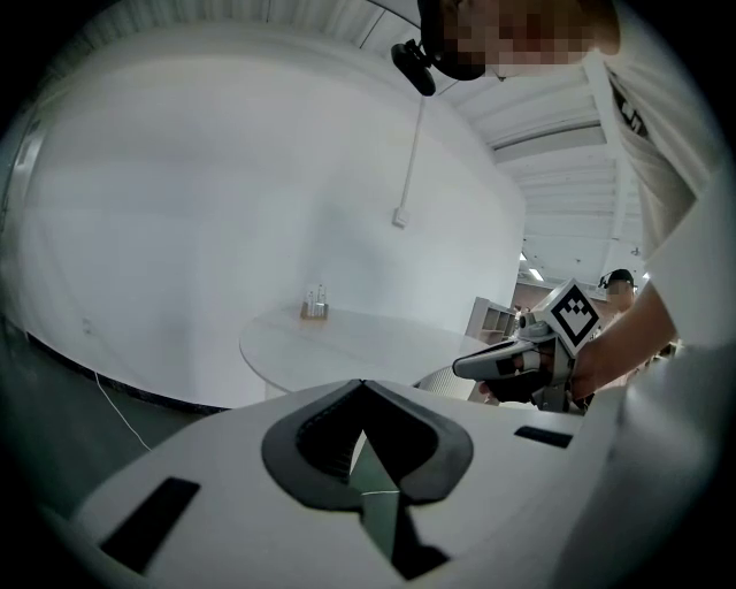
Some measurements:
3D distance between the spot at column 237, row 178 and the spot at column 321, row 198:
0.39 metres
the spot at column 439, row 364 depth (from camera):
0.53 metres
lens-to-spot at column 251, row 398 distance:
0.76 metres
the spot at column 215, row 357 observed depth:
0.66 metres
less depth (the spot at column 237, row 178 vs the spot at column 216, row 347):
the spot at column 237, row 178
